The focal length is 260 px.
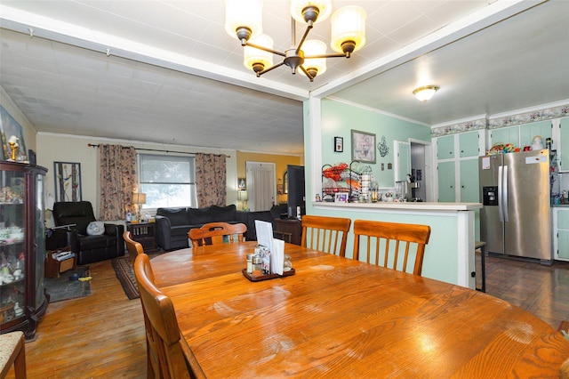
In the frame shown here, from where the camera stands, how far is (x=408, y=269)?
240 centimetres

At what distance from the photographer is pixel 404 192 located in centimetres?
410

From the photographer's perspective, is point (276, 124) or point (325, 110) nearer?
point (325, 110)

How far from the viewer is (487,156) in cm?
434

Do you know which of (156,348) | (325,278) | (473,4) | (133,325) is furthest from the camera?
(133,325)

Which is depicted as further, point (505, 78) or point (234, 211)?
point (234, 211)

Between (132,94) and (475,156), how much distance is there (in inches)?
221

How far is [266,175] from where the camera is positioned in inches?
312

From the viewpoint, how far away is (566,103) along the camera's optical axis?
3980 mm

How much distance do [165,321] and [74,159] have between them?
6247 millimetres

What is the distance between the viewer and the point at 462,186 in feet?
16.4

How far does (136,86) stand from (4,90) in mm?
1495

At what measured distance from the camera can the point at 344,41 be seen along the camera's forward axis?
145 centimetres

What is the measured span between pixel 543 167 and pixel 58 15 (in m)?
5.59

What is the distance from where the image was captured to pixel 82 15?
1.86 m

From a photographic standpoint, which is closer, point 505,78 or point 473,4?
point 473,4

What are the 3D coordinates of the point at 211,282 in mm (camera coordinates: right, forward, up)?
(-312, 1128, -396)

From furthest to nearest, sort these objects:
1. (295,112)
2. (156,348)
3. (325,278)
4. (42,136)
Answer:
1. (42,136)
2. (295,112)
3. (325,278)
4. (156,348)

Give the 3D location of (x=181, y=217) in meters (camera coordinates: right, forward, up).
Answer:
(-2.22, 5.72, -0.60)

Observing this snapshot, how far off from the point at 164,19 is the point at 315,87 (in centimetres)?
185

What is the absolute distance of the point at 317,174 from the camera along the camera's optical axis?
3434mm

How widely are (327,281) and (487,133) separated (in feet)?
17.2

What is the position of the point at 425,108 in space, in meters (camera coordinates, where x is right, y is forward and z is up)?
(2.23, 4.19, 1.29)
